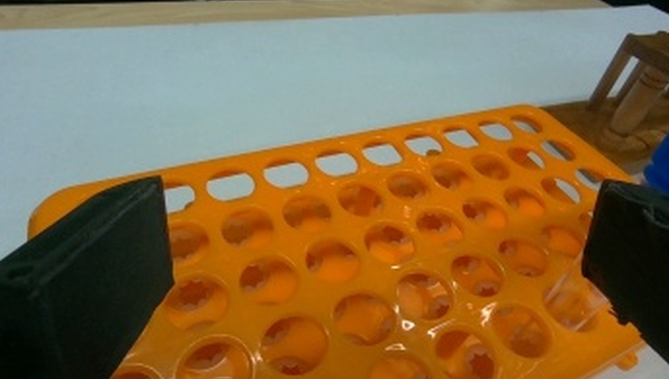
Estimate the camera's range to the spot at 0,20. Somewhere near 362 millimetres.
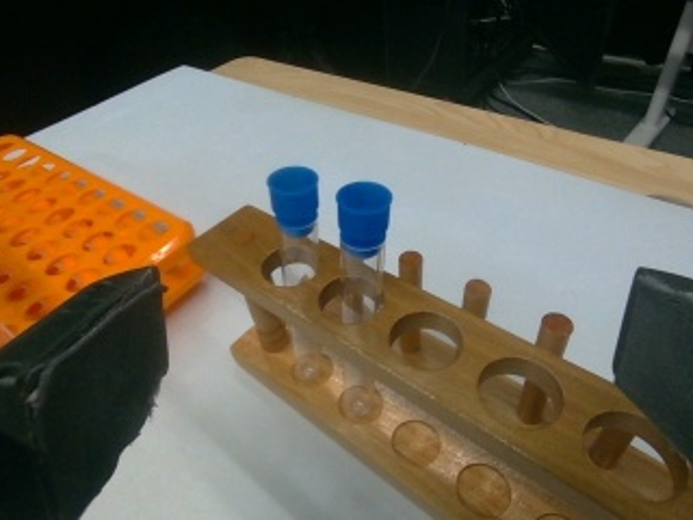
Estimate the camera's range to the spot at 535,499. Somewhere near 175 millimetres.
